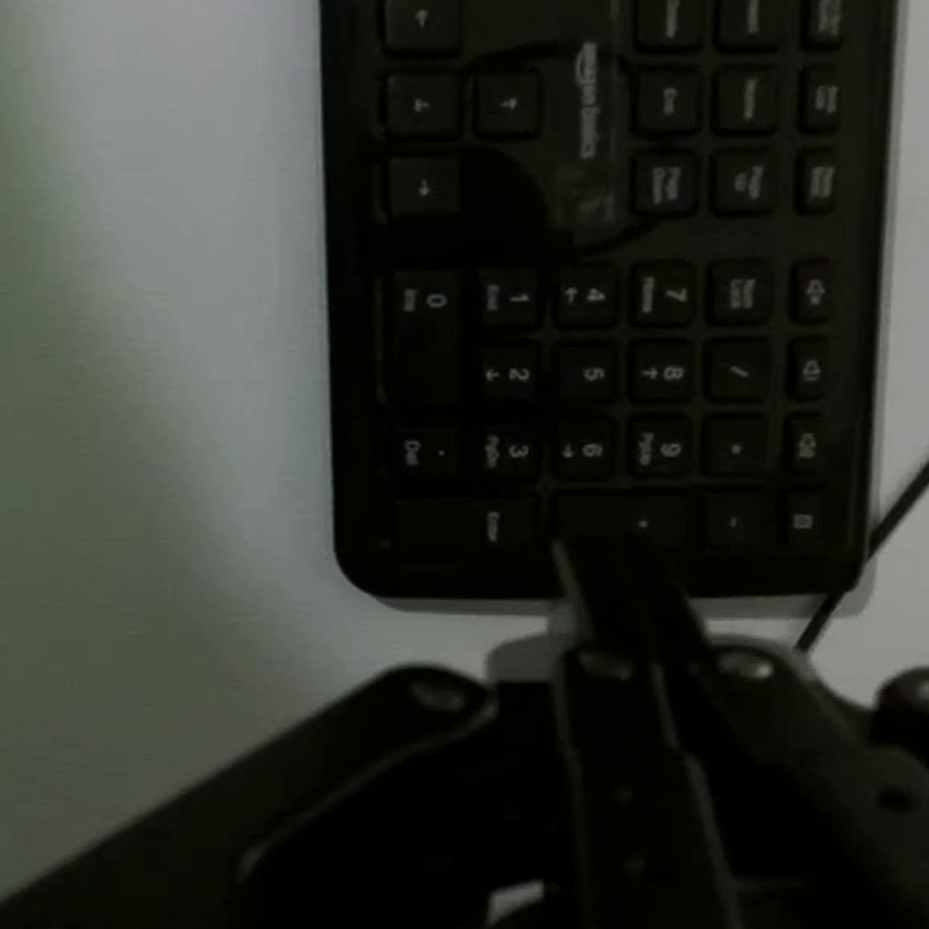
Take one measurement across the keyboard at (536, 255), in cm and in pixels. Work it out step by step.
True size ~ 13.6 cm
Opposite edges: (328, 255), (882, 255)
Size in pixels = 882 - 328 = 554 px
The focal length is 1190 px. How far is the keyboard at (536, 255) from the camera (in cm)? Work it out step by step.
Depth = focal length * true size / size in pixels = 1190 * 13.6 / 554 = 29.2 cm
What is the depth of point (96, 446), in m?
0.306
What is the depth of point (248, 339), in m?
0.304
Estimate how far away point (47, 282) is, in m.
0.297
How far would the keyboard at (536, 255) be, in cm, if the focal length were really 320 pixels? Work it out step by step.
Depth = focal length * true size / size in pixels = 320 * 13.6 / 554 = 7.9 cm
